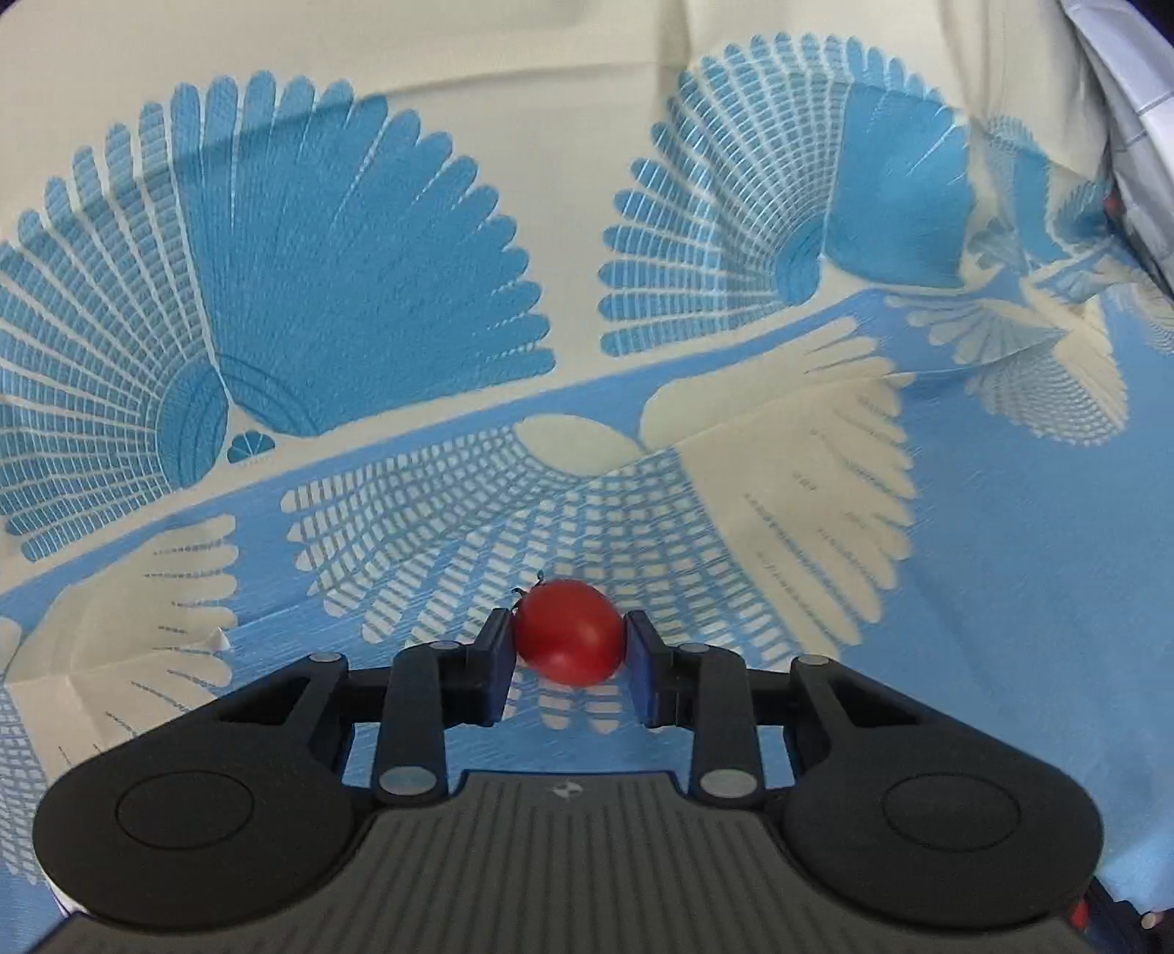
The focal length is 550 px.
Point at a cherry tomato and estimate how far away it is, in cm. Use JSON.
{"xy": [569, 630], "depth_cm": 13.9}
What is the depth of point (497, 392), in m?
0.220
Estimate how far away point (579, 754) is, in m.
0.143
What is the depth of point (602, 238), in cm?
20.5
